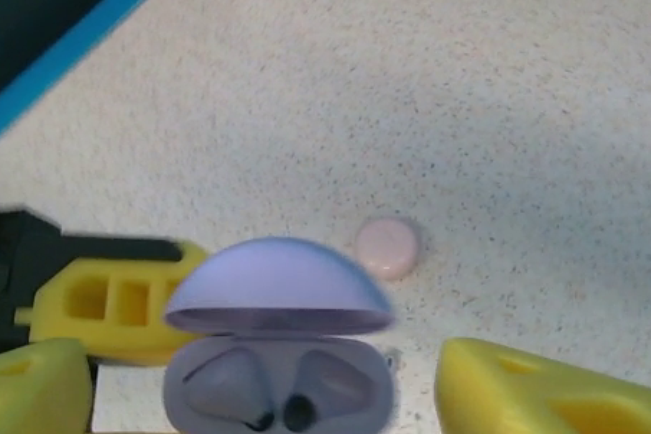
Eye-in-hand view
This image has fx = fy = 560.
measured fingertip distance to the lilac charging case at (279, 390): 22 millimeters.
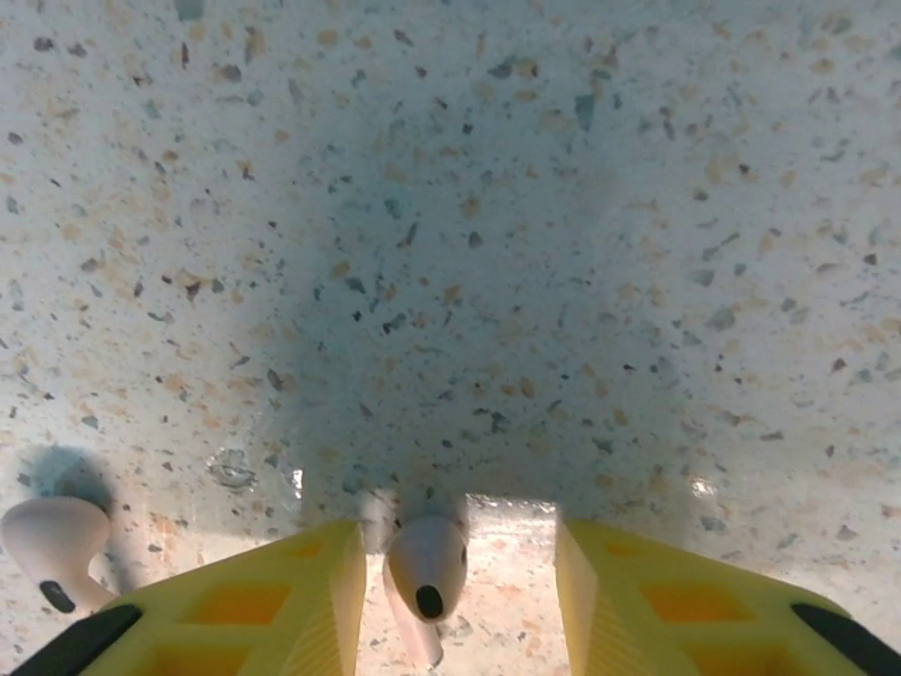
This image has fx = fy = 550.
measured fingertip distance to the pale pink earbud at (427, 571): 11 millimeters.
